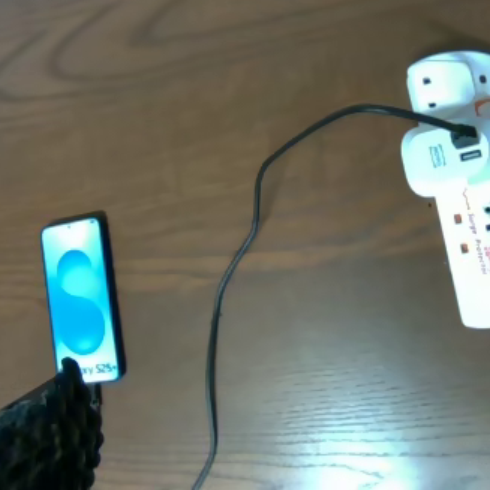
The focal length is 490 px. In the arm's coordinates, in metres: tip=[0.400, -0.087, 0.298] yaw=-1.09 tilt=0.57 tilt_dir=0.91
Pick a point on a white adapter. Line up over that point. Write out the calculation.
White adapter: pixel (438, 161)
Spot straight below the gripper: (417, 292)
Error right in the image ≈ 0.019 m
Error up in the image ≈ 0.095 m
Image right, in the arm's axes = (cos(yaw), sin(yaw)) = (cos(-1.09), sin(-1.09)) = (0.462, -0.887)
Image up, in the arm's axes = (-sin(yaw), cos(yaw)) = (0.887, 0.462)
Move = error right × image right + error up × image up = 0.019 × (0.462, -0.887) + 0.095 × (0.887, 0.462) = (0.093, 0.027) m
New position = tip + move = (0.400, -0.087) + (0.093, 0.027) = (0.493, -0.060) m
Length of the move = √(0.093² + 0.027²) = 0.097 m
Lined up to begin with (within 0.02 m)? 0.097 ≥ 0.02, so no
